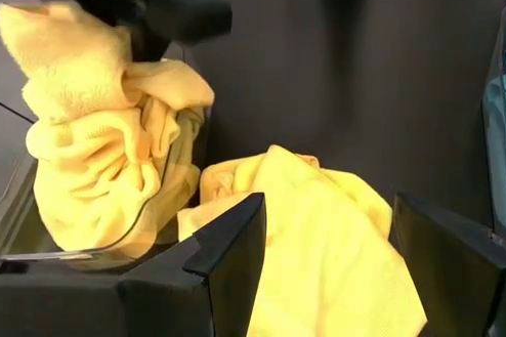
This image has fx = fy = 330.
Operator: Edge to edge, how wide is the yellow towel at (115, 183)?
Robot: Around 17.1cm across.
